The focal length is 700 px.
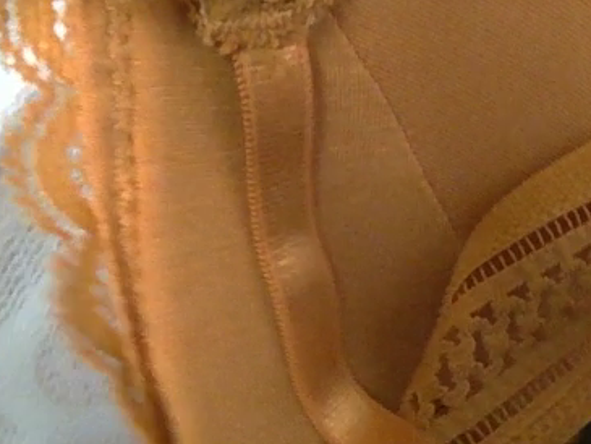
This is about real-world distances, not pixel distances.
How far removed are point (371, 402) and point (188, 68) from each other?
0.04m

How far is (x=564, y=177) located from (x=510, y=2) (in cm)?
2.1

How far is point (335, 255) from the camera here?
0.248ft

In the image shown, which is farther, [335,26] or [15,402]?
[15,402]

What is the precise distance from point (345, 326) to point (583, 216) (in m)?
0.03

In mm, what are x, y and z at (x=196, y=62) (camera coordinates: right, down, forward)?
(-9, -16, 71)

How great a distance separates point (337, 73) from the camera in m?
0.07

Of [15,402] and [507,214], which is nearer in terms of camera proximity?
[507,214]

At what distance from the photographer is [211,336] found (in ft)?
0.24

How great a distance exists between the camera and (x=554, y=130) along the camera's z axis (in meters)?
0.08

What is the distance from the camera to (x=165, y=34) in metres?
0.07

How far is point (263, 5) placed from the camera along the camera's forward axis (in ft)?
0.23

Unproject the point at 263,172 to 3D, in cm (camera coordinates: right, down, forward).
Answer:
(-0.3, -0.5, 7.2)

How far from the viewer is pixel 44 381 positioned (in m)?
0.11

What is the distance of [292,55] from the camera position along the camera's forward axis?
0.237ft

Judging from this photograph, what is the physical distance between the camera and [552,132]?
77 mm

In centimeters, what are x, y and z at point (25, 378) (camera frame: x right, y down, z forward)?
(-3.7, 2.2, 10.6)

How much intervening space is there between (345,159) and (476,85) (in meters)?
0.02

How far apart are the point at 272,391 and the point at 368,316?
0.01 m

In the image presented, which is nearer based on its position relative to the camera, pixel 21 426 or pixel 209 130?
pixel 209 130
